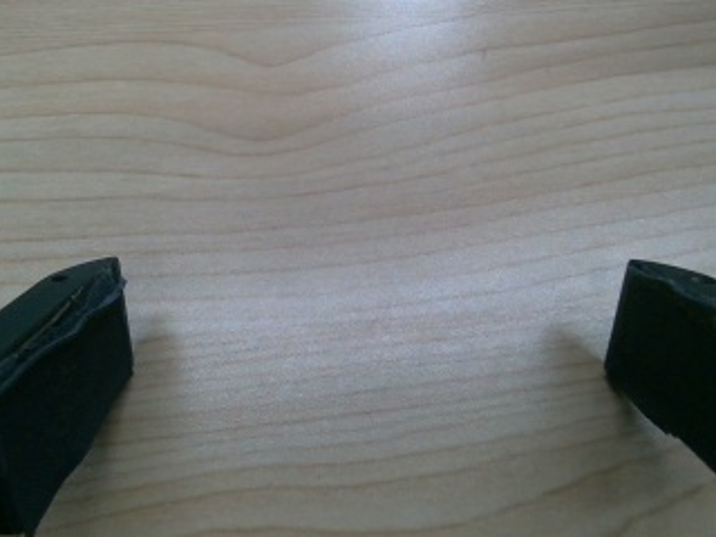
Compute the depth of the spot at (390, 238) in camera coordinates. It's about 4.3 inches away.
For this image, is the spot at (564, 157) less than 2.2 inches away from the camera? Nope
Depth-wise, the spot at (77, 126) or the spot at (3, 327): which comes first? Closer: the spot at (3, 327)
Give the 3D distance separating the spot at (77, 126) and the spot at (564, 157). Best guess: 4.7 inches.
